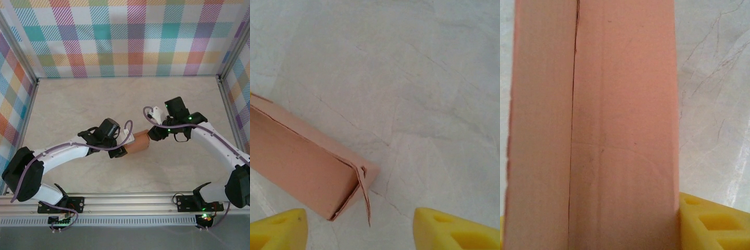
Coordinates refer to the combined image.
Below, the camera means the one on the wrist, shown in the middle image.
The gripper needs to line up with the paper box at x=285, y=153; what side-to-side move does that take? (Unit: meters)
Around 0.049 m to the left.

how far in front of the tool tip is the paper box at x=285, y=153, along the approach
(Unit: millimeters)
60 mm ahead.

